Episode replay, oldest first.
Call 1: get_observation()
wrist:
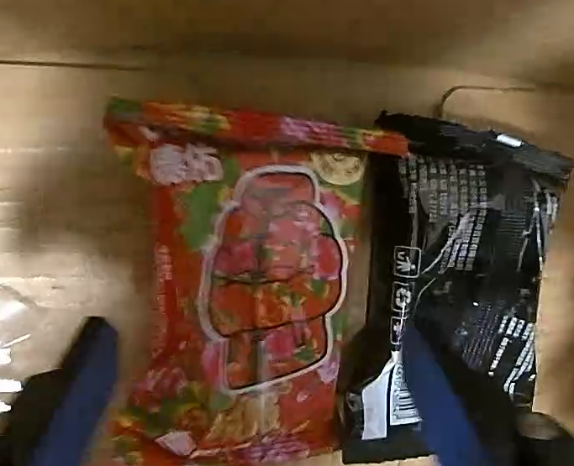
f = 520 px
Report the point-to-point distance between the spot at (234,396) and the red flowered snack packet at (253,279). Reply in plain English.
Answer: ~0.035 m
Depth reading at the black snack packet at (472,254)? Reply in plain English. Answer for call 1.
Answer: Roughly 0.160 m.
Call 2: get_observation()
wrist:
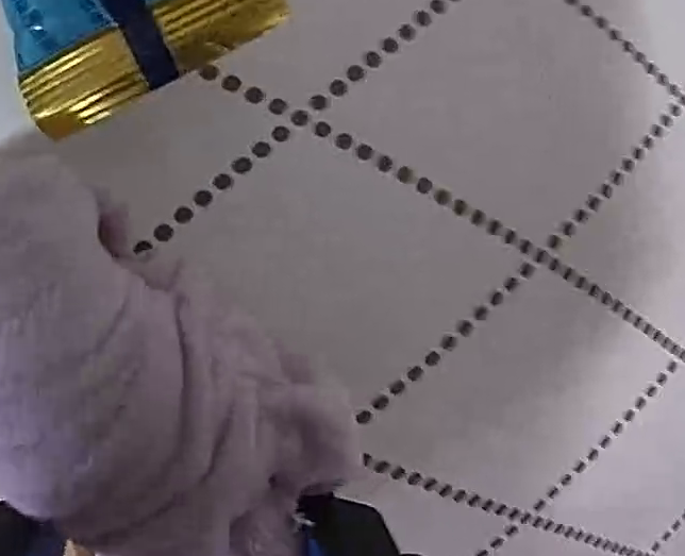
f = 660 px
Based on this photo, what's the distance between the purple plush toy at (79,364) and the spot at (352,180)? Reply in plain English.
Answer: About 0.069 m apart.
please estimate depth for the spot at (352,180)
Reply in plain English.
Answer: Close to 0.133 m.
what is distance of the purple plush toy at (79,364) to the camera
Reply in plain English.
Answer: 0.085 m.
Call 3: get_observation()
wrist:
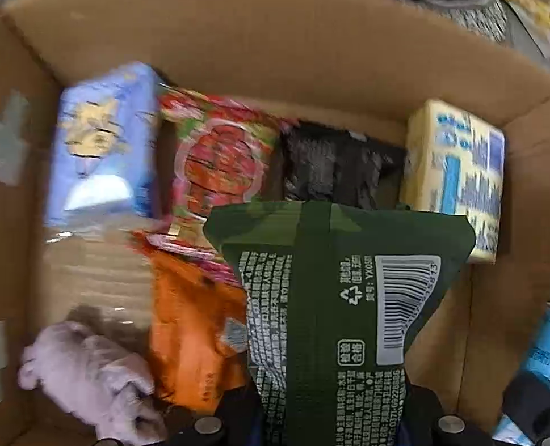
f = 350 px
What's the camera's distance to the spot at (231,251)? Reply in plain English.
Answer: Its depth is about 0.098 m.
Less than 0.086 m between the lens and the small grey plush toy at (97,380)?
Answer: no
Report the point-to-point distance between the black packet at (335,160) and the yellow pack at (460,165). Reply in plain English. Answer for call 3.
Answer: Somewhere around 0.077 m.
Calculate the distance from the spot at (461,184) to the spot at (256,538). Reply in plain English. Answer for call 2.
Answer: Looks like 0.084 m.
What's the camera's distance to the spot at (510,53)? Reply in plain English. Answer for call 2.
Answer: 0.140 m or so.
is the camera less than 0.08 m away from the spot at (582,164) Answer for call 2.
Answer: no
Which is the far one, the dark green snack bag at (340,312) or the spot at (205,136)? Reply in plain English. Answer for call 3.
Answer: The spot at (205,136) sits farther back.
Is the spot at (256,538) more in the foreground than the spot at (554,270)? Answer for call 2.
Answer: yes
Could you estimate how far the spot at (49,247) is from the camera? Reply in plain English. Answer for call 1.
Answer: Roughly 0.149 m.
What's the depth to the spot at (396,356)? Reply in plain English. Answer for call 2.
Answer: The spot at (396,356) sits about 0.144 m away.
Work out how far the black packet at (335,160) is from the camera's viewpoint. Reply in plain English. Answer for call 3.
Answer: It's about 0.207 m away.
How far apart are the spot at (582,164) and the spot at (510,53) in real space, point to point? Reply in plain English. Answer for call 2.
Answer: Around 0.032 m, point to point.
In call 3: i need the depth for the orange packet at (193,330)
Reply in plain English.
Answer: Estimated at 0.167 m.
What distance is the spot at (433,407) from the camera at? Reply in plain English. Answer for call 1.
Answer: The depth is 0.109 m.
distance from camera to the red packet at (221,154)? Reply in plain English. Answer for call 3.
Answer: 0.193 m, roughly.
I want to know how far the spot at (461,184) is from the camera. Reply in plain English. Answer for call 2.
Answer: Its depth is about 0.141 m.
